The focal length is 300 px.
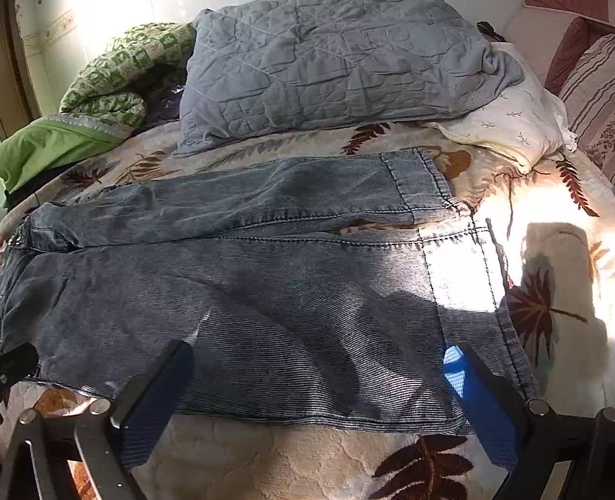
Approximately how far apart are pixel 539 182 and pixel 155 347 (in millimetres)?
493

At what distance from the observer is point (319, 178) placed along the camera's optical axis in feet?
1.05

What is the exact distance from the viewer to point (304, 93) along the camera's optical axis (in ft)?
1.45

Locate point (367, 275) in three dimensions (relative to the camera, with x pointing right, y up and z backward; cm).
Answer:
(4.6, -2.0, -22.8)

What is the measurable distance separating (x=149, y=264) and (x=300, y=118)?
345 mm

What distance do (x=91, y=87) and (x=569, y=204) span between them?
0.92 metres

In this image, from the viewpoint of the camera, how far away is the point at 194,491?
0.418 ft

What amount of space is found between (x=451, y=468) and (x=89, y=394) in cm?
24.8

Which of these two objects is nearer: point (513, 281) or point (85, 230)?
point (513, 281)

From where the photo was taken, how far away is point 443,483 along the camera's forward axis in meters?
0.12

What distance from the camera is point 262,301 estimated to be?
0.728ft

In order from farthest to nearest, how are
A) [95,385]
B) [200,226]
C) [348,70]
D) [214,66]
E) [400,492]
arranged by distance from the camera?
1. [214,66]
2. [348,70]
3. [200,226]
4. [95,385]
5. [400,492]

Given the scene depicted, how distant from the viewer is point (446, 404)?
138 millimetres

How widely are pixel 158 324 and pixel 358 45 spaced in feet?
1.63

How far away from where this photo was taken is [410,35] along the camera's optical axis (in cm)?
40.0

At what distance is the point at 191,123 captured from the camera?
48.3 centimetres

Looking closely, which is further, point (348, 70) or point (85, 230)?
point (348, 70)

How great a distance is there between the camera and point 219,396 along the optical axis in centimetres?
16.9

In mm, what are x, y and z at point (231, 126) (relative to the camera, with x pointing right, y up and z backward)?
(-134, 216, -487)

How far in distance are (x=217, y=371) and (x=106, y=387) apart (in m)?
0.09

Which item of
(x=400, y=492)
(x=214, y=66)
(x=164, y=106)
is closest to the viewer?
(x=400, y=492)

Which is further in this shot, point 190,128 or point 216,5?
point 216,5

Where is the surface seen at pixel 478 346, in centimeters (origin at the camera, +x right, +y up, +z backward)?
(11.5, -6.5, -17.3)
